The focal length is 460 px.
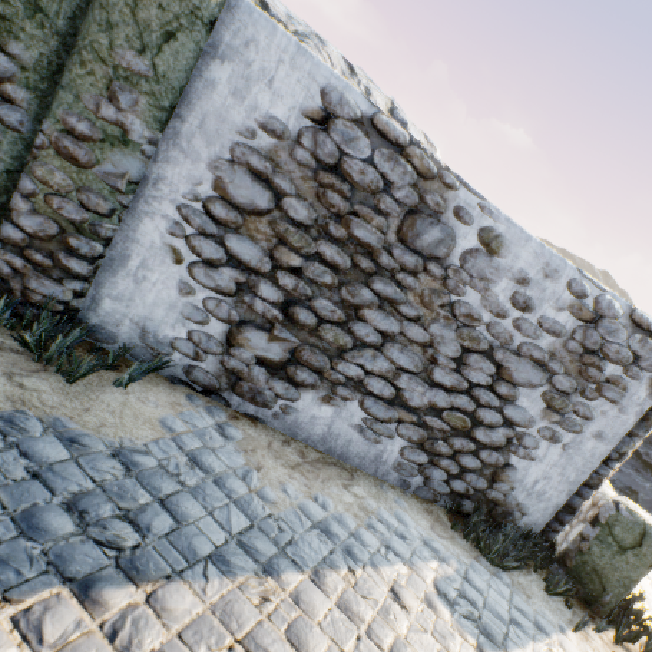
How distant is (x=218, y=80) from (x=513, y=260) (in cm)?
291

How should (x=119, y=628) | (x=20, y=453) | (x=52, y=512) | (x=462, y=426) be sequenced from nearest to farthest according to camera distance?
(x=119, y=628), (x=52, y=512), (x=20, y=453), (x=462, y=426)

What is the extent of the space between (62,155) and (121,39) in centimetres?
93

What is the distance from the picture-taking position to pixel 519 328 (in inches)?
175

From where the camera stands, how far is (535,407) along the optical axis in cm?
472

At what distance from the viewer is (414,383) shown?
4.55 metres

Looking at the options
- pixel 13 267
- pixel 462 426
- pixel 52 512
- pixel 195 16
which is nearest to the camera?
pixel 52 512

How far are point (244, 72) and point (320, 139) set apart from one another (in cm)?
72

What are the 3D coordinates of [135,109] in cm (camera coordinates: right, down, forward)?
(-137, -157, 362)

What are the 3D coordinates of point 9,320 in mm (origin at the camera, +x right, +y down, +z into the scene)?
(-2436, -28, 3808)

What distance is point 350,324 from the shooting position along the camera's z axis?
434 centimetres

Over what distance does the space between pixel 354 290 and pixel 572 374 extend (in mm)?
2515

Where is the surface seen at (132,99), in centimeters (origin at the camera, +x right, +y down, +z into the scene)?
(-138, -163, 360)

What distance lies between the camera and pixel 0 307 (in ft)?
12.3

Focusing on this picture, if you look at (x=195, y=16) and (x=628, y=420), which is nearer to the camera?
(x=195, y=16)

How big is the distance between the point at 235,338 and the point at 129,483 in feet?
5.42

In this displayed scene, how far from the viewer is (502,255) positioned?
4.23 metres

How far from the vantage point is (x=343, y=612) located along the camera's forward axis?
2.91 metres

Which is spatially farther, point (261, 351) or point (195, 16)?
point (261, 351)

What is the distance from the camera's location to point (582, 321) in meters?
4.45

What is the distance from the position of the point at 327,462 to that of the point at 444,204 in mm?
2715

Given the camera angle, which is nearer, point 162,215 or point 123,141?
point 123,141

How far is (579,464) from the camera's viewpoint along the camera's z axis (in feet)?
16.3
